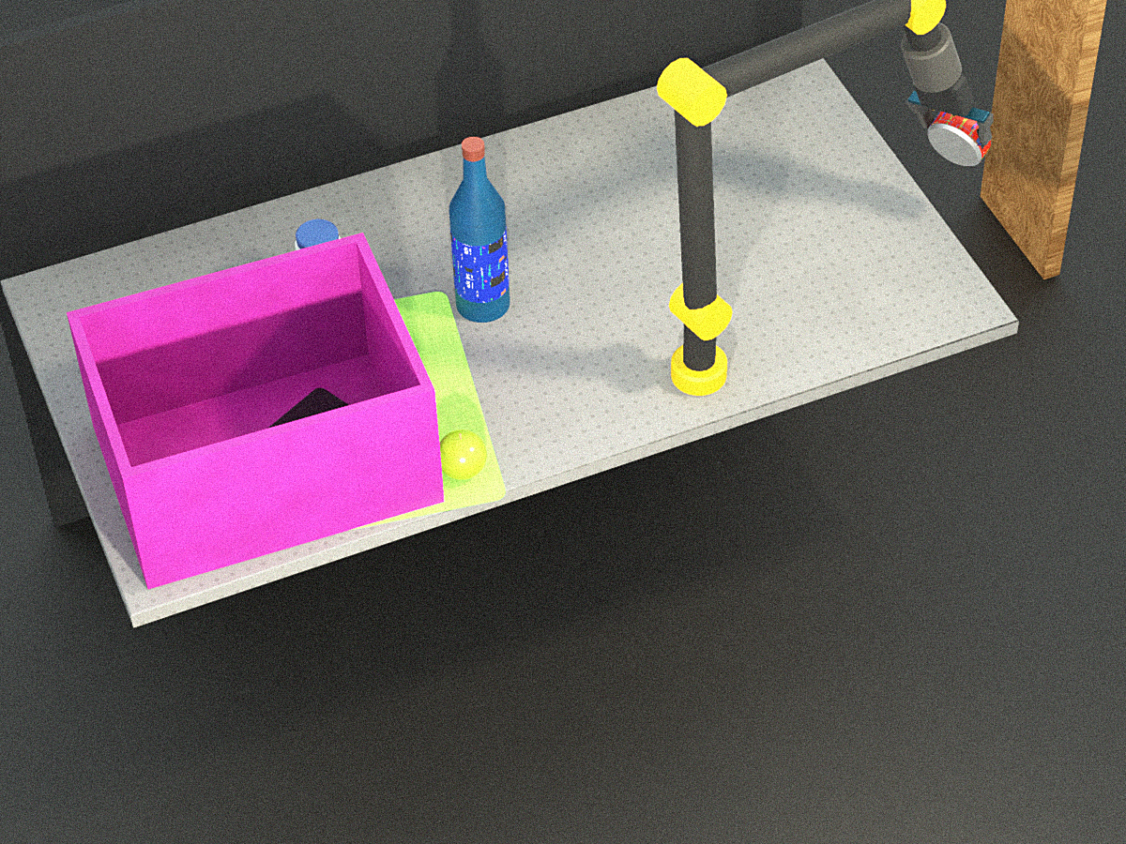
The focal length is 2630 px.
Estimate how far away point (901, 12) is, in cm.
337.7
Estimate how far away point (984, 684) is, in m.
3.981
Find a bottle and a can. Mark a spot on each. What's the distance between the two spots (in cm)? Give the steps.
Bottle: pixel (479, 241), depth ≈ 354.2 cm
Can: pixel (956, 139), depth ≈ 360.0 cm
Difference across the image ≈ 66.8 cm
Depth difference = 360.0 - 354.2 = 5.8 cm
Straight-line distance = √(difference across the image² + depth difference²) = √(66.8² + 5.8²) = 67.1 cm
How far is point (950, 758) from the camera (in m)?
3.894
